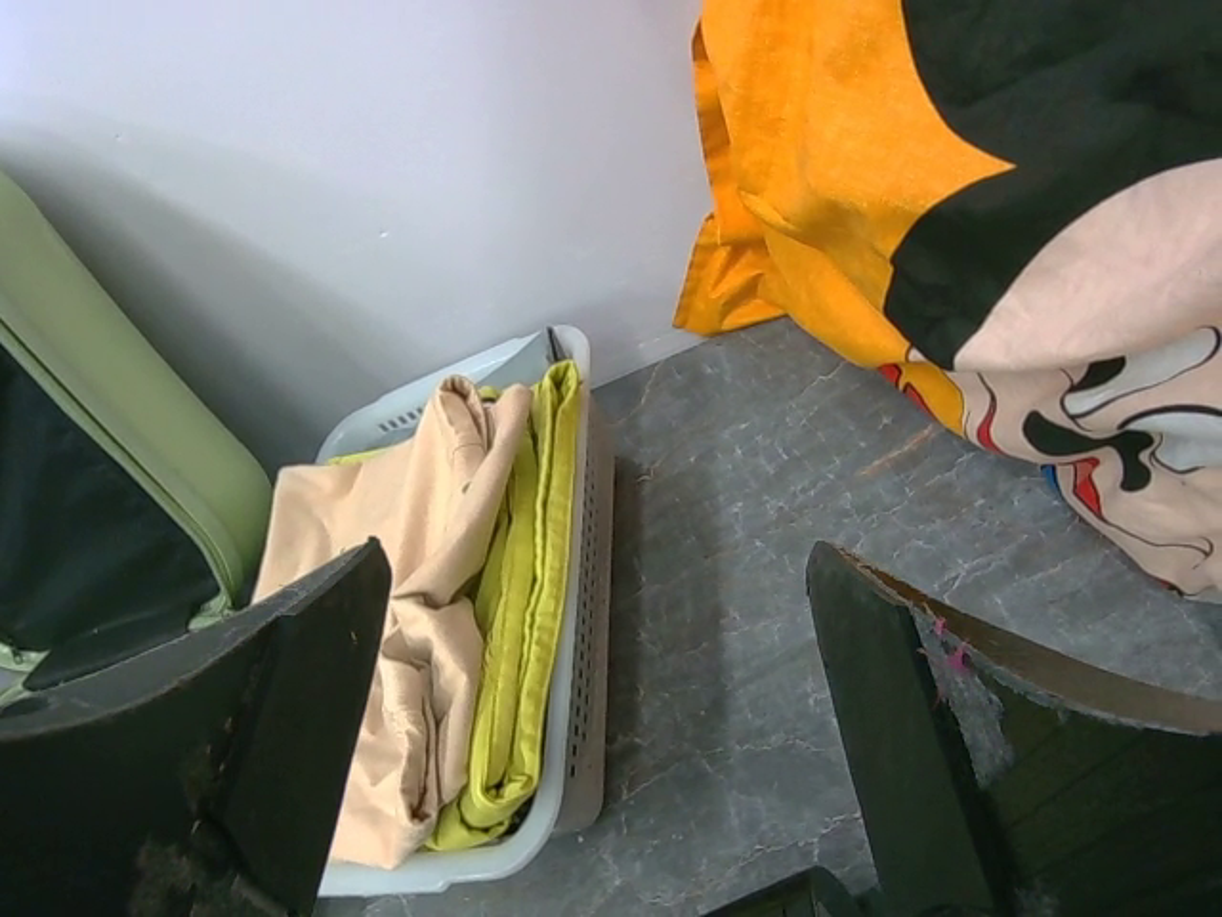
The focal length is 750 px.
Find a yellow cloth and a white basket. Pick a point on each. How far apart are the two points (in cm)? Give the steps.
Yellow cloth: pixel (520, 600), depth ≈ 38.6 cm
White basket: pixel (566, 803), depth ≈ 37.3 cm
Difference in the image plane ≈ 10.2 cm
Depth difference = 38.6 - 37.3 = 1.3 cm
Distance = sqrt(difference in the image plane^2 + depth difference^2) = sqrt(10.2^2 + 1.3^2) = 10.3 cm
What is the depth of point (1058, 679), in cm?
8.1
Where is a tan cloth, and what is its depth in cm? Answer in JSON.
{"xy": [426, 495], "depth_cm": 45.2}
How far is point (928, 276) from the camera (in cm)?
31.1
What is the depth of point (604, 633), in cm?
48.0
